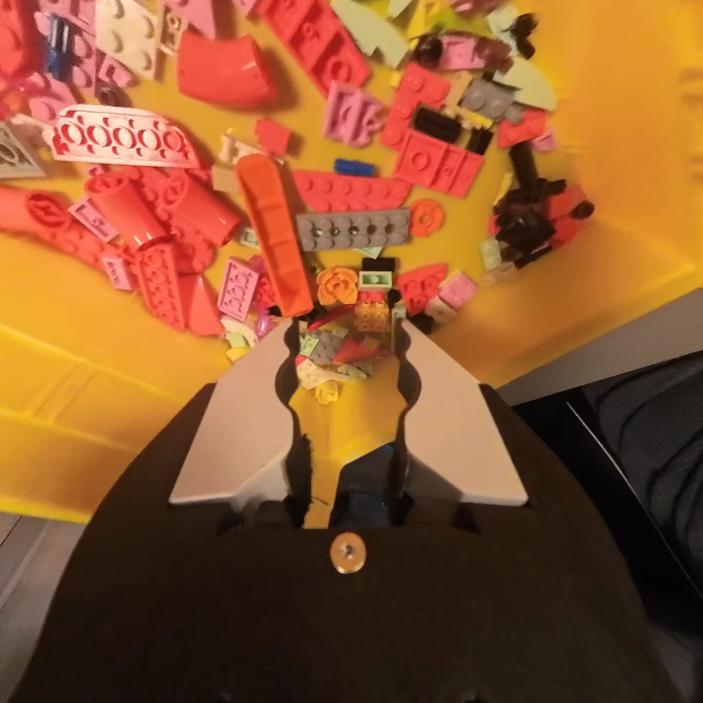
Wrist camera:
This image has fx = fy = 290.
Operator: What's the camera depth reading for the surface at (234, 597) in cm?
Robot: 4.5 cm.
Operator: Which one is closer up, the surface at (64, 215) or the surface at (447, 11)?
Robot: The surface at (447, 11).
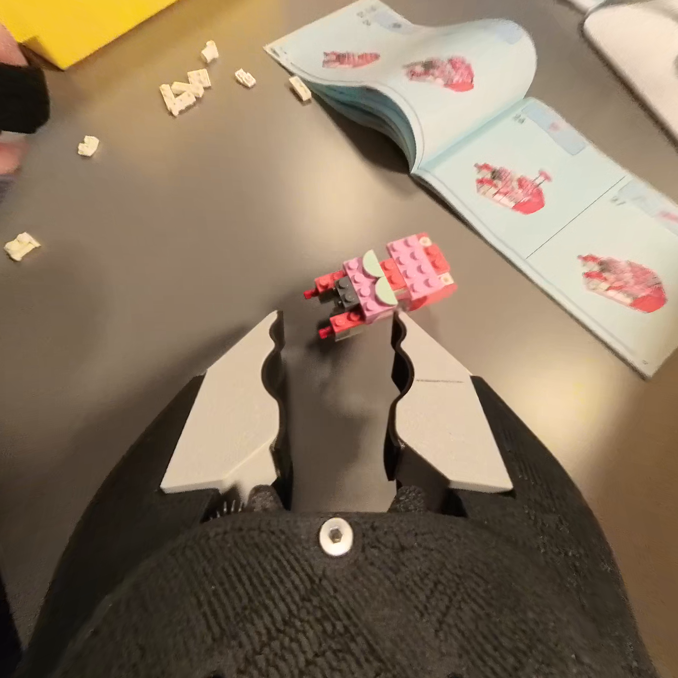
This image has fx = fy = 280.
Operator: What's the camera depth reading for the surface at (238, 112) in cm?
Robot: 23.0 cm.
Operator: Which one is closer up, the surface at (464, 481) or the surface at (585, 458)?
Robot: The surface at (464, 481).
